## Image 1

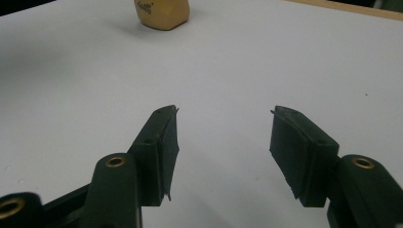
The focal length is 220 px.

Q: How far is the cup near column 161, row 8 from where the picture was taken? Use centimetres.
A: 30.8
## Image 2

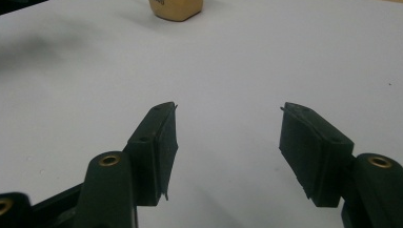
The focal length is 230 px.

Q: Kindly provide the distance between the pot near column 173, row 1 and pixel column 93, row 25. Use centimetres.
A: 13.9
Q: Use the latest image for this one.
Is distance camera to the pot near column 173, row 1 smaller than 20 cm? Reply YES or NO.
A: NO.
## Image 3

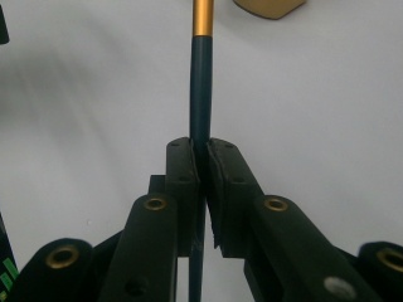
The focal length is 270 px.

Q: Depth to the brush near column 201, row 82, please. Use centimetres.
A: 8.3
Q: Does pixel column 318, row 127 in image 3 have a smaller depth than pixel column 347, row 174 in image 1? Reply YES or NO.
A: NO.
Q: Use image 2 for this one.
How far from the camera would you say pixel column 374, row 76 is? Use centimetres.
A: 20.6
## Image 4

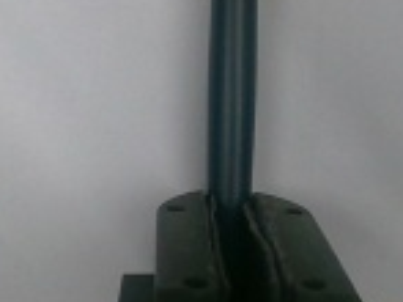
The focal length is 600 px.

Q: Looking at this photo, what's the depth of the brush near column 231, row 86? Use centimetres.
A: 10.1
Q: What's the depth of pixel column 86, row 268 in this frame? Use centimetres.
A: 11.1
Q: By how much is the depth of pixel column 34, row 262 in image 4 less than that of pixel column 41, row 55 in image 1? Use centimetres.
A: 19.7
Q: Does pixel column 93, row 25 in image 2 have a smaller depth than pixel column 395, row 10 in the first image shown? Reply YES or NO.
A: YES.
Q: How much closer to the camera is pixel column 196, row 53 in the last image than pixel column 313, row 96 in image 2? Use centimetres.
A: 8.7
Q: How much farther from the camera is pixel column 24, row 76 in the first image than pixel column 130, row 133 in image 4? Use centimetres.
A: 16.3
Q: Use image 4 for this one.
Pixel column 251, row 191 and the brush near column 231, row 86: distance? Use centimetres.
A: 1.8
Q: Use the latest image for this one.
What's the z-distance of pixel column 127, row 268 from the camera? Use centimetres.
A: 11.1
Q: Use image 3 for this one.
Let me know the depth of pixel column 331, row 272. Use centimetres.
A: 5.1
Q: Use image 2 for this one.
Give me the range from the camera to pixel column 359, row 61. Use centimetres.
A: 22.3
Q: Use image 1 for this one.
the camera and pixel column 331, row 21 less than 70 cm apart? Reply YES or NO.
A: YES.
